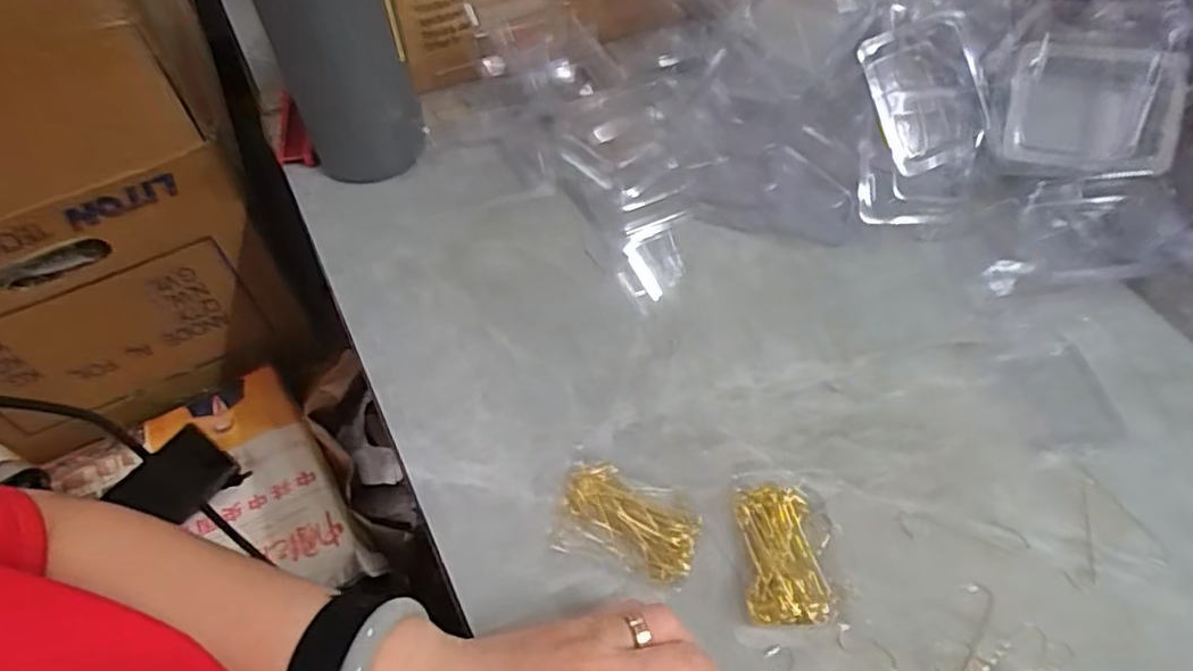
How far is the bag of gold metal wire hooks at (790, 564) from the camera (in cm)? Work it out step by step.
Edges: (775, 484), (793, 626)
Physical size ≈ 7.2 cm
Apparent size = √((793 − 775)² + (626 − 484)²) = 143 px
Focal length ≈ 710 px
Depth = focal length × physical size ÷ apparent size = 710 × 7.2 ÷ 143 = 35.7 cm
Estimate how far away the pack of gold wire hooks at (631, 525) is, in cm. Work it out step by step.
Edges: (564, 486), (694, 556)
Physical size ≈ 7.8 cm
Apparent size = √((694 − 564)² + (556 − 486)²) = 148 px
Depth = focal length × physical size ÷ apparent size = 710 × 7.8 ÷ 148 = 37.4 cm
